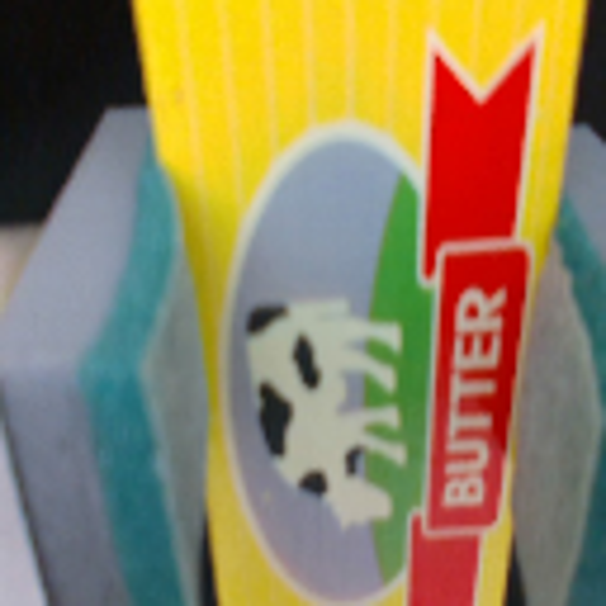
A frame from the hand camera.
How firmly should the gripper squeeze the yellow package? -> Squeeze it gently, just enough to hold it, so that it isn't crushed.
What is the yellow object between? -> The gripper's two padded fingers
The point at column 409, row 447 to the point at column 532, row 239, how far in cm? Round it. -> 3cm
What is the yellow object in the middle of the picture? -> A butter package
